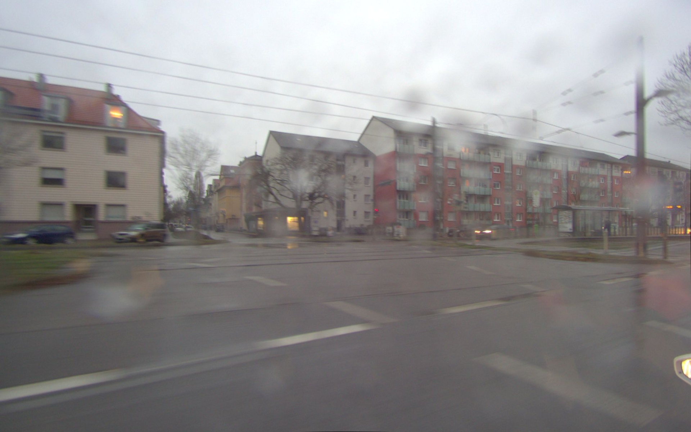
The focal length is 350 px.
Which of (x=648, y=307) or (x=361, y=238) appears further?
(x=361, y=238)

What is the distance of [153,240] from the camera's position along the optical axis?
2415cm

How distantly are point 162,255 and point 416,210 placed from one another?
143 feet

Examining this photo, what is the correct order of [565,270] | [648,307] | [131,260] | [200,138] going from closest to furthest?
[648,307] → [565,270] → [131,260] → [200,138]

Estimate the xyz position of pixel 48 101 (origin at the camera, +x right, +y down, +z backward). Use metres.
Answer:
(-6.35, -2.39, -7.51)

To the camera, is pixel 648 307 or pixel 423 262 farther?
pixel 423 262

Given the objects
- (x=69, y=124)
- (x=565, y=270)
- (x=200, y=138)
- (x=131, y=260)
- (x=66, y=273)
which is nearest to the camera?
(x=66, y=273)

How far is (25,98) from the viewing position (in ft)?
23.9

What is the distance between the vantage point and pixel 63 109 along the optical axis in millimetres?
7703

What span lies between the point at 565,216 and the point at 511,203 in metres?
33.8

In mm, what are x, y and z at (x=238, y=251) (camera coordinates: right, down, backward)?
(-4511, 1307, -14540)

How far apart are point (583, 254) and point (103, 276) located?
15507 mm

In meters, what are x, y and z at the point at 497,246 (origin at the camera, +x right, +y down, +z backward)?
(7.59, 1.35, -18.03)

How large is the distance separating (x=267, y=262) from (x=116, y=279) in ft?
12.8

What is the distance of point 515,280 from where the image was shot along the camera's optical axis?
860 cm

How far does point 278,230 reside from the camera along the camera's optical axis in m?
49.0

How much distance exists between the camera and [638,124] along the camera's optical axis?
14.0 meters

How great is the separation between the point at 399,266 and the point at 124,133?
33.5m

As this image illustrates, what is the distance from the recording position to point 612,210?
34649 millimetres

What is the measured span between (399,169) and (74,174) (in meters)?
38.3

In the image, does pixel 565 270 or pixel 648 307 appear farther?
pixel 565 270

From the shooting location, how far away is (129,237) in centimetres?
2423

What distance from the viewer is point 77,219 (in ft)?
107
